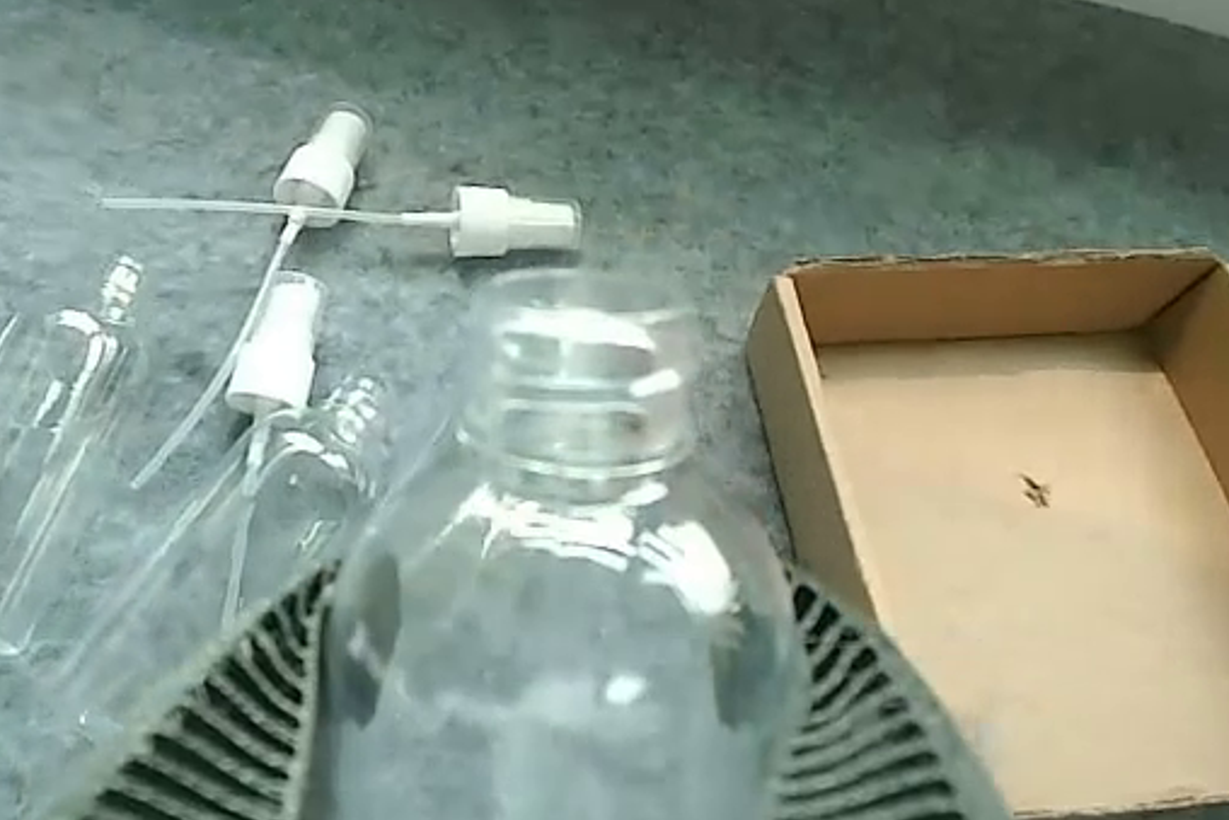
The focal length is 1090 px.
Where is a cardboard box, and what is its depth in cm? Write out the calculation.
Position in the image: (1029, 448)
Edges: (1012, 260), (1033, 816)
Size in pixels = √((1033 − 1012)² + (816 − 260)²) = 556 px
Real size ≈ 15.8 cm
Depth = focal length × real size ÷ size in pixels = 1090 × 15.8 ÷ 556 = 31.0 cm
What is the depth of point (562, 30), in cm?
40.0
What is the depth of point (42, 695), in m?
0.27
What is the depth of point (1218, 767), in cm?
29.0
